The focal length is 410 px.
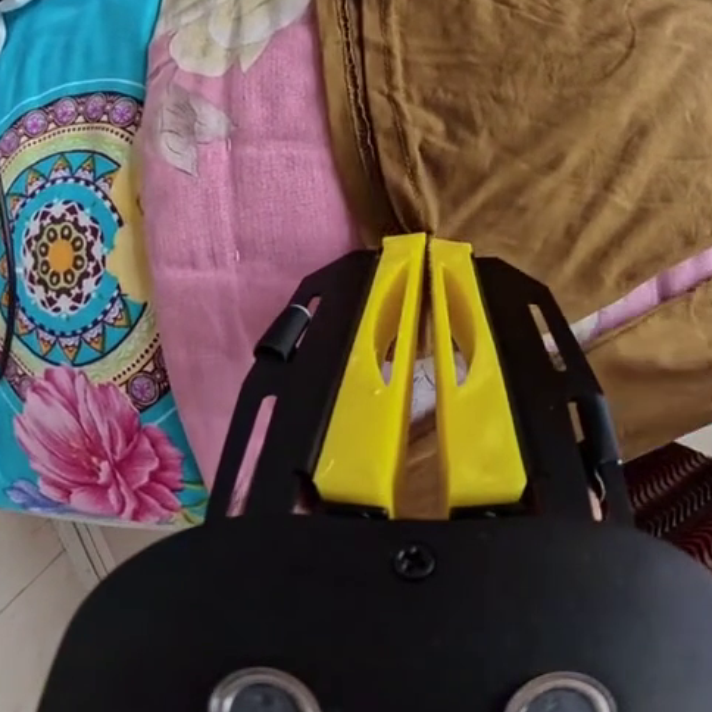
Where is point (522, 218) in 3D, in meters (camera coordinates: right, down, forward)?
(0.076, -0.060, 0.169)

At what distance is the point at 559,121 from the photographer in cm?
15.9

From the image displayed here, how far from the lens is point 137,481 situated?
8.85 inches

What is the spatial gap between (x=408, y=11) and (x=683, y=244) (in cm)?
19.6

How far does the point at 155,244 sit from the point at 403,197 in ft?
0.38

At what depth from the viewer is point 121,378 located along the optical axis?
0.20m

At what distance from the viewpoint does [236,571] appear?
57mm

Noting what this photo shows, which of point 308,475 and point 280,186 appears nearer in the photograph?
point 308,475

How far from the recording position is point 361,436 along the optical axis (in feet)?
0.25

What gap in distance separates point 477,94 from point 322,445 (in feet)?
0.56

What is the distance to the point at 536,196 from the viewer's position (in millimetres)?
167

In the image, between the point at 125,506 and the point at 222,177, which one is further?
the point at 125,506

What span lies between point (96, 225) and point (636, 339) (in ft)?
0.96

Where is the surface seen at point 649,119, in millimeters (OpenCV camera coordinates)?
(159, -120, 159)

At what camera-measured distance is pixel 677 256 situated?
0.17 metres

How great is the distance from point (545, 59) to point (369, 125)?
0.329 feet

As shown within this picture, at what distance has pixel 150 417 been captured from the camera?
20.9 cm

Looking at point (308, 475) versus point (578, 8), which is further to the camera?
point (578, 8)

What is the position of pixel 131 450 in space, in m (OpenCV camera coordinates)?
(-0.123, 0.058, 0.216)

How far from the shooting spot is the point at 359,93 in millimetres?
157

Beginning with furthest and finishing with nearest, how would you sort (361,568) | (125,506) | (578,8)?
(125,506) → (578,8) → (361,568)

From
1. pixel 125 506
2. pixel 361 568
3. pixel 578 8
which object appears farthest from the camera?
pixel 125 506

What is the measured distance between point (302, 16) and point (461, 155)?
0.11 m
